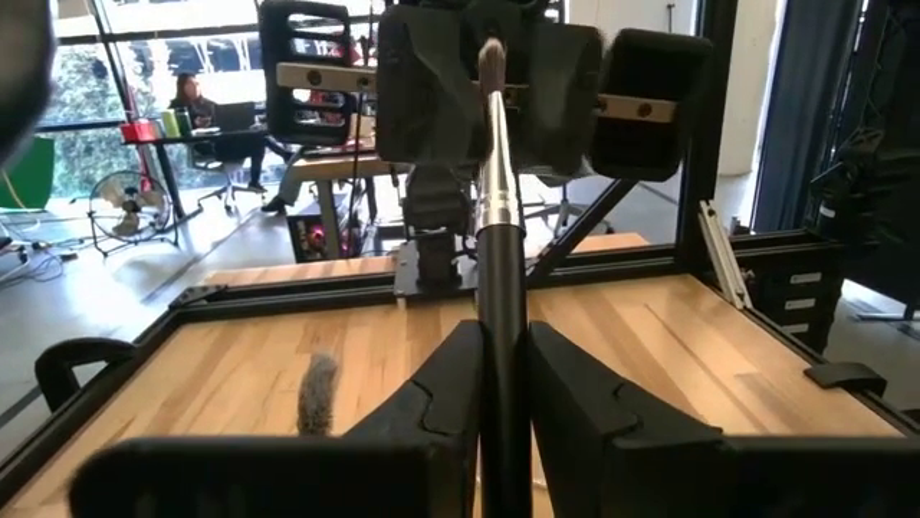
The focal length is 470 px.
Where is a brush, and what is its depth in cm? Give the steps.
Position in the image: (318, 383)
Edge pixels: (298, 393), (332, 396)
Size in the image = sqrt((332 - 298)^2 + (396 - 393)^2) = 34 px
Physical size: about 1.9 cm
Distance from the camera = focal length * physical size / size in the image = 470 * 1.9 / 34 = 26.3 cm
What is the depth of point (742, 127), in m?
3.347
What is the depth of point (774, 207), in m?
2.697
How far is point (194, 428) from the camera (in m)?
0.434
